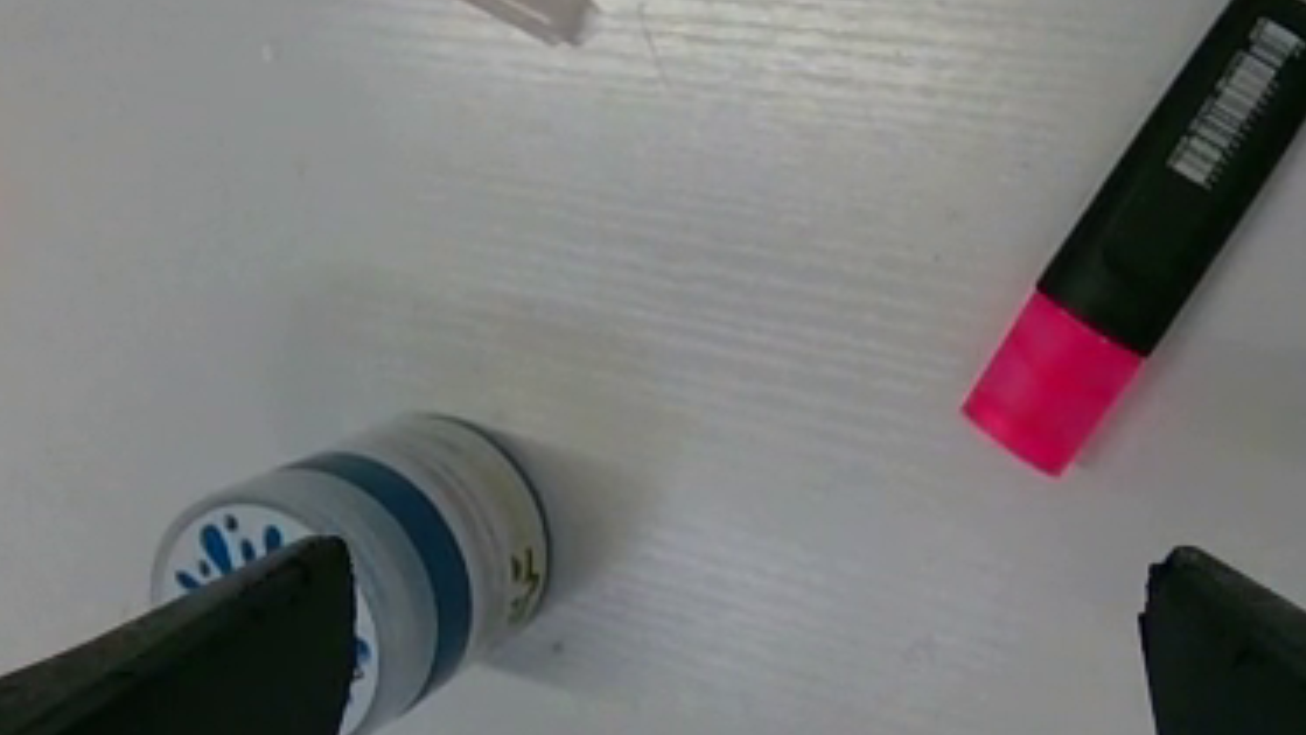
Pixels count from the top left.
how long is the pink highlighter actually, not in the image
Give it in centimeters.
10.4 centimeters.
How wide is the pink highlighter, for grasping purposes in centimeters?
2.6 centimeters.
